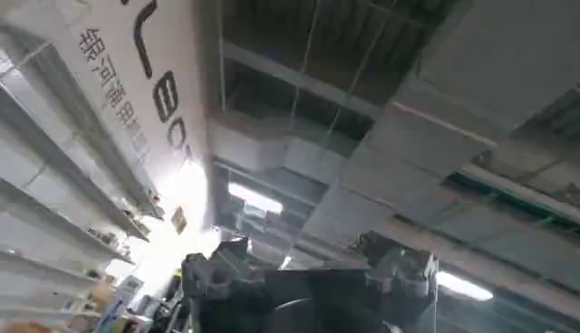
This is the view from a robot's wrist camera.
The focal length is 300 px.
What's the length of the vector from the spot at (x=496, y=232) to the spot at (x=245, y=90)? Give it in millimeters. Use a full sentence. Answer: The spot at (x=496, y=232) and the spot at (x=245, y=90) are 4685 mm apart.
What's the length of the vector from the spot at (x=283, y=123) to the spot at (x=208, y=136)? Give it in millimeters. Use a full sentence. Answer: The spot at (x=283, y=123) and the spot at (x=208, y=136) are 1385 mm apart.
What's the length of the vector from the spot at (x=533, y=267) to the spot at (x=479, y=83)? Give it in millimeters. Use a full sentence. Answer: The spot at (x=533, y=267) and the spot at (x=479, y=83) are 4283 mm apart.
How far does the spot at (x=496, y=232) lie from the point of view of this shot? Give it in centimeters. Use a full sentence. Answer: From the lens, the spot at (x=496, y=232) is about 474.4 cm away.
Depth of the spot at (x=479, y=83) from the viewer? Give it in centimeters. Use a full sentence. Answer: Seen from the camera, the spot at (x=479, y=83) lies at a depth of 242.8 cm.
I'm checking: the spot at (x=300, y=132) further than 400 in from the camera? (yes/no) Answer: no
